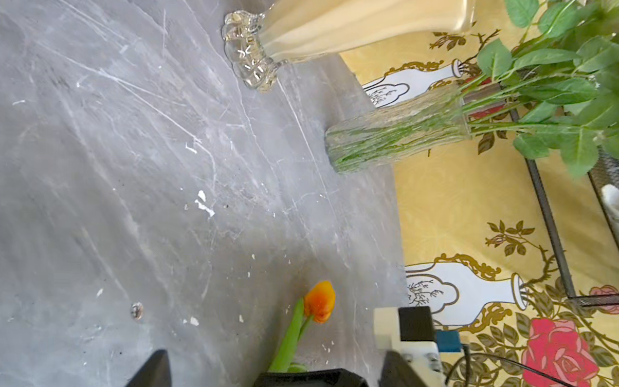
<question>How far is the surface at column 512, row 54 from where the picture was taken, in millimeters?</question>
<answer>About 418 mm</answer>
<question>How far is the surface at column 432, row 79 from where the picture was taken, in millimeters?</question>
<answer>About 862 mm</answer>
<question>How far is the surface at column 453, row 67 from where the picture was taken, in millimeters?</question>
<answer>About 829 mm</answer>
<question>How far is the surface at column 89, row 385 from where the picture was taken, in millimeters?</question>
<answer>About 187 mm</answer>
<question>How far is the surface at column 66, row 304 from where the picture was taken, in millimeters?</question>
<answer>About 182 mm</answer>
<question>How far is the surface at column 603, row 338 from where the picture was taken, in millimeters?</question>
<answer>About 673 mm</answer>
